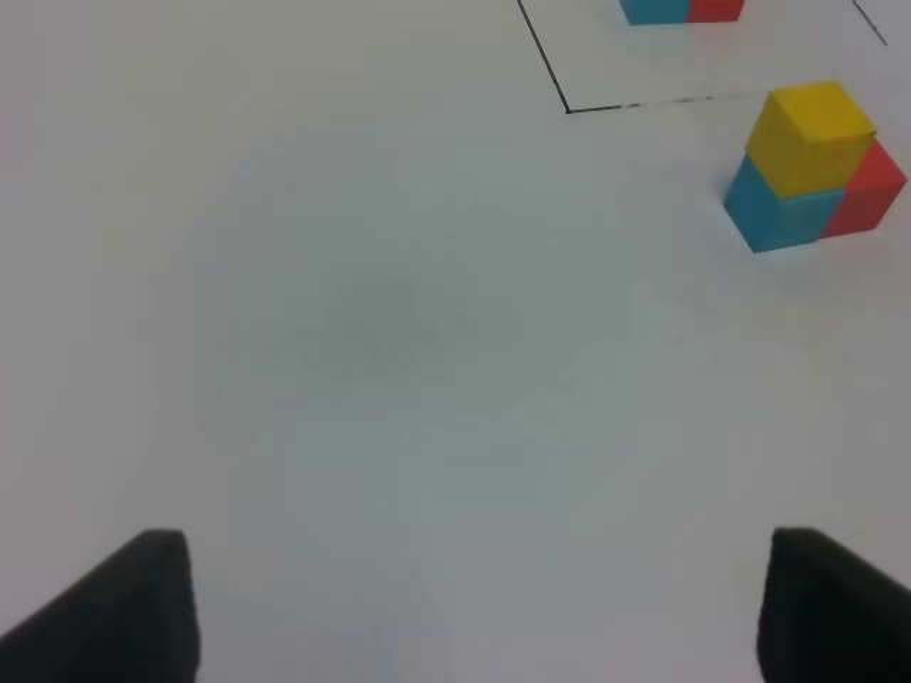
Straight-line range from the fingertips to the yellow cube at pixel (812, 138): 35 centimetres.
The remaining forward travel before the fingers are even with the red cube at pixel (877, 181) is 35 centimetres.
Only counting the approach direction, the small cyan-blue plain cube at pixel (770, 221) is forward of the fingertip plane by 34 centimetres.
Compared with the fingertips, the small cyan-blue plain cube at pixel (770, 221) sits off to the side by 16 centimetres right.
